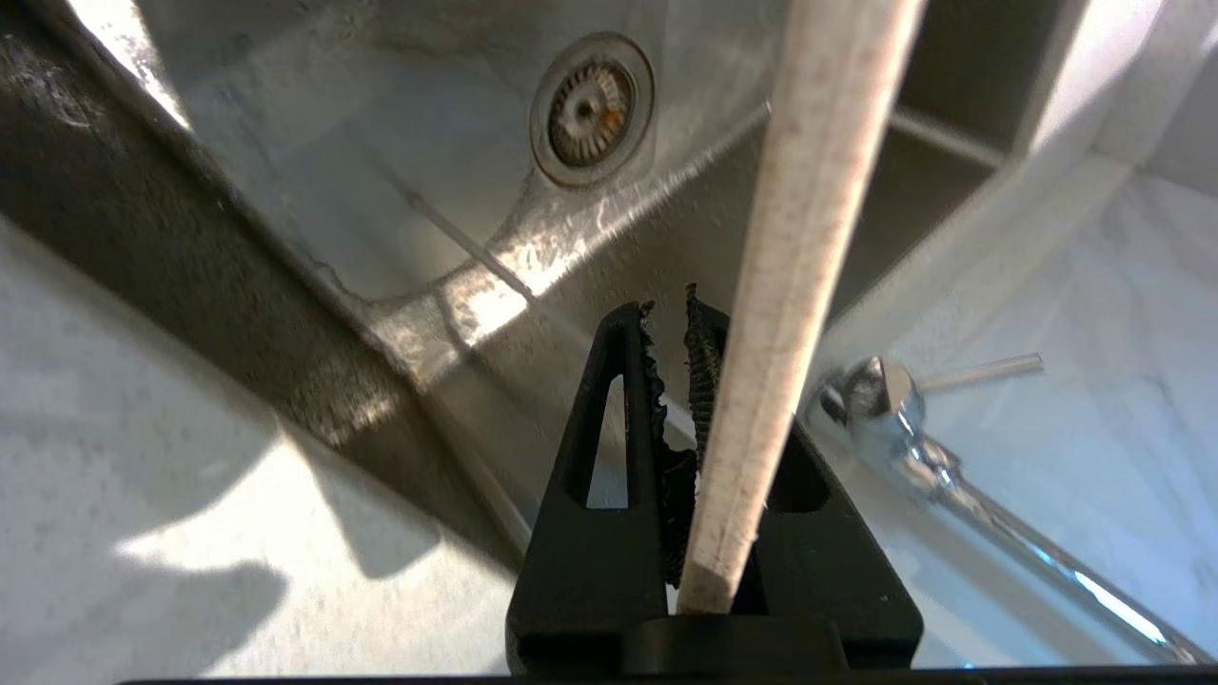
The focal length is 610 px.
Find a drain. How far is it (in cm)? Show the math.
Position in the image: (590, 117)
Opposite edges: (563, 184), (620, 35)
Apparent size = √((620 - 563)² + (184 - 35)²) = 160 px
Actual size ≈ 11.7 cm
Distance = focal length × actual size / apparent size = 610 × 11.7 / 160 = 44.6 cm
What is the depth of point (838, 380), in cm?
46.6
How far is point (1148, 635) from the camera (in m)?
0.381
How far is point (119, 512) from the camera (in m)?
0.160
